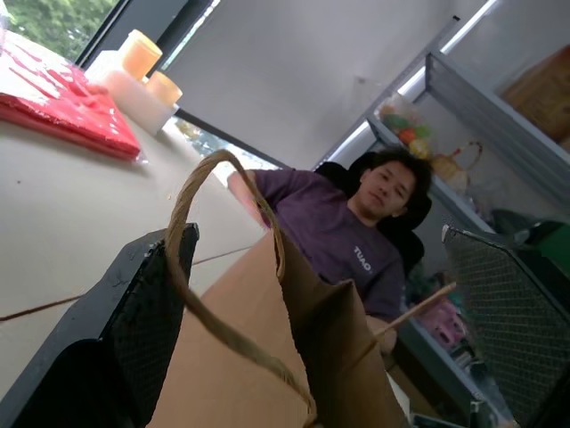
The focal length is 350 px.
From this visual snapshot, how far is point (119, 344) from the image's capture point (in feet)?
0.199

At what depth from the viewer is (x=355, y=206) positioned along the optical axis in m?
1.110

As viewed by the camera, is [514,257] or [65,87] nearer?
[514,257]

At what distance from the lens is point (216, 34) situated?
97.6 centimetres

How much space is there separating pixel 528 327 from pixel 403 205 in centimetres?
109.5

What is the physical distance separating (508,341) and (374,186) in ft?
3.449

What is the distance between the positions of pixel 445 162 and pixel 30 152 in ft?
4.805

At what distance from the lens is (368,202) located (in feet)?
3.574

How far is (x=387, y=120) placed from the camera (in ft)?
5.049

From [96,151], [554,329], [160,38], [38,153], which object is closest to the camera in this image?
[554,329]

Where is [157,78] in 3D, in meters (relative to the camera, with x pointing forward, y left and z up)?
(0.625, 0.229, 0.244)

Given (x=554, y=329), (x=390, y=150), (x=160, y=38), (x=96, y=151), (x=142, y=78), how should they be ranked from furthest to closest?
(x=390, y=150)
(x=160, y=38)
(x=142, y=78)
(x=96, y=151)
(x=554, y=329)

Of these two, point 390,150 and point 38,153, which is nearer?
point 38,153

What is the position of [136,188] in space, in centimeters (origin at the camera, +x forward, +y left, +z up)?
(45.4, 19.3, 3.4)

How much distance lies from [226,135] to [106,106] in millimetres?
799

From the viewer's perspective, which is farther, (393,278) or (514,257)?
(393,278)

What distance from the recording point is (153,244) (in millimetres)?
77

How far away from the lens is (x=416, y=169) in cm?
111.0

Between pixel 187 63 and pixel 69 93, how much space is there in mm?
602

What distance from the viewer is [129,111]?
0.608 m

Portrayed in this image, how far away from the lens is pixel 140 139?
1.910 feet

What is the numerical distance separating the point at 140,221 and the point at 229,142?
3.196 feet

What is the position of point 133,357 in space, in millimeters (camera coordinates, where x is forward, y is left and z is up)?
(65, 28, -26)
